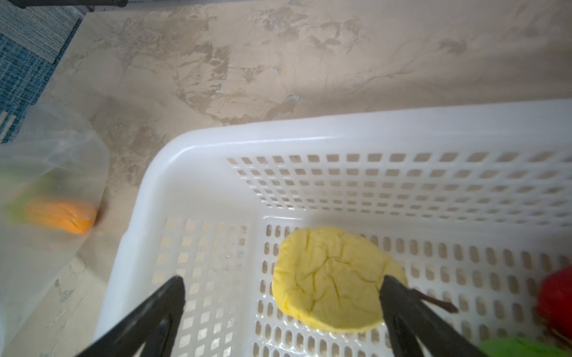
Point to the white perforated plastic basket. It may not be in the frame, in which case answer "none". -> [198, 148]
